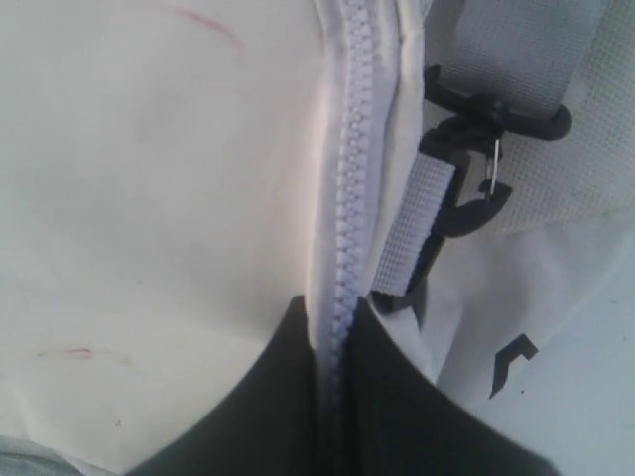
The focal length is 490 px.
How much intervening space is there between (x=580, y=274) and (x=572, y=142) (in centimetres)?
5.2

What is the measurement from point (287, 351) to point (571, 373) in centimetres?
16.4

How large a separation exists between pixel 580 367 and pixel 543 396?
20 millimetres

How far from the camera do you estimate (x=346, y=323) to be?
0.324 ft

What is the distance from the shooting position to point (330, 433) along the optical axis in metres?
0.10

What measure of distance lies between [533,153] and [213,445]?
157 millimetres

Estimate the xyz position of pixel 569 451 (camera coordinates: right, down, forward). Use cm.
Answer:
(10.7, 10.0, 20.9)

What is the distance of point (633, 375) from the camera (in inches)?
7.76

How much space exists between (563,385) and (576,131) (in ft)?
0.35

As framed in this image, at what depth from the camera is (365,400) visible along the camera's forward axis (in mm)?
76

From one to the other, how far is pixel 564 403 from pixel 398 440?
17.9 centimetres

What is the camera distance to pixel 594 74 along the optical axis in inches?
6.75

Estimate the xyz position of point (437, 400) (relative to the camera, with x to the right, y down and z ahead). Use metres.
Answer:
(0.018, 0.028, 0.074)

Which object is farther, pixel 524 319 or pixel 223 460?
pixel 524 319

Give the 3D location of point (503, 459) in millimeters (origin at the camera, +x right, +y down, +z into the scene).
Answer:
(22, 28, 57)

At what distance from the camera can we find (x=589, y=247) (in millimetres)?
188

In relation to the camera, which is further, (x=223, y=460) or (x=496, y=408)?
(x=496, y=408)

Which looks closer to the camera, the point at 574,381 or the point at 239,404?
the point at 239,404

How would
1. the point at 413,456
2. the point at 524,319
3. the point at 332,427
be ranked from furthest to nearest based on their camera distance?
1. the point at 524,319
2. the point at 332,427
3. the point at 413,456

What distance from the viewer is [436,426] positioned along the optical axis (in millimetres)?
66

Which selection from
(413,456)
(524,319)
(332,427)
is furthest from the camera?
(524,319)

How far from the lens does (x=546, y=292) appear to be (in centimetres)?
19.3

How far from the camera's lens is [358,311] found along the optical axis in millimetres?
102
